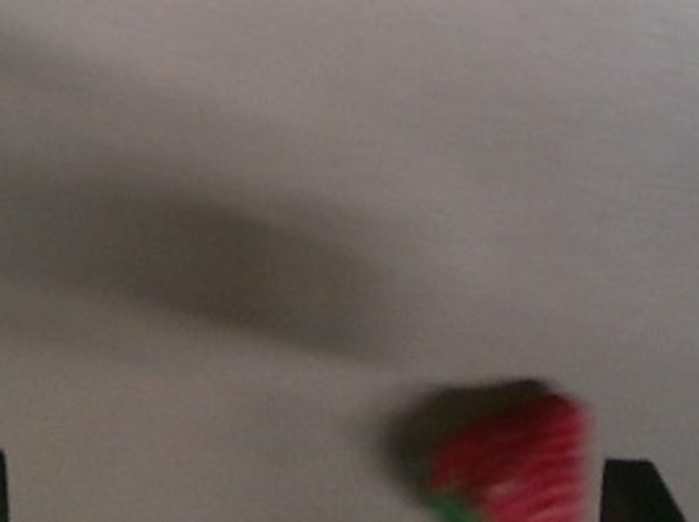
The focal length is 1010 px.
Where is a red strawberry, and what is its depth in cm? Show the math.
Pixel: (508, 489)
Endpoints: (446, 518), (583, 461)
Span in the image = √((583 - 446)² + (518 - 461)²) = 148 px
Actual span ≈ 3.1 cm
Depth = focal length × actual span / span in the image = 1010 × 3.1 / 148 = 21.2 cm
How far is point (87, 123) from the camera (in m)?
0.19
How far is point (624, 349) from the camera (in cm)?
21.0
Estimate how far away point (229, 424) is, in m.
0.21
